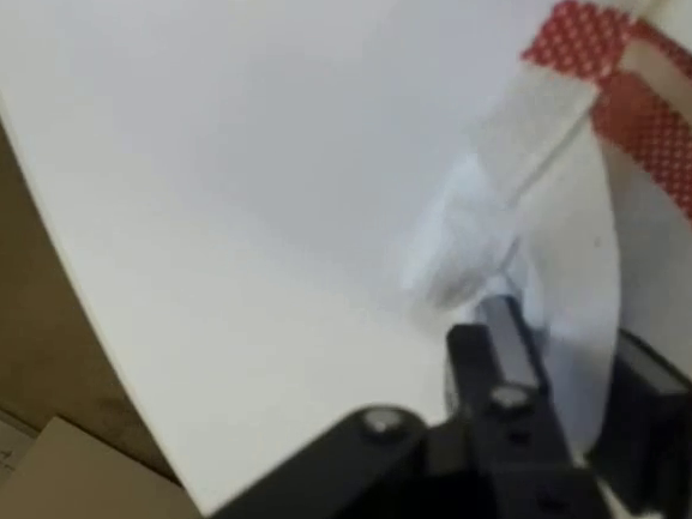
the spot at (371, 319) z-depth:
17.6 cm
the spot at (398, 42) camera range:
14.0 cm
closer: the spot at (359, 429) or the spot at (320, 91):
The spot at (359, 429)
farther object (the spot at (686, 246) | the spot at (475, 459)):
The spot at (686, 246)
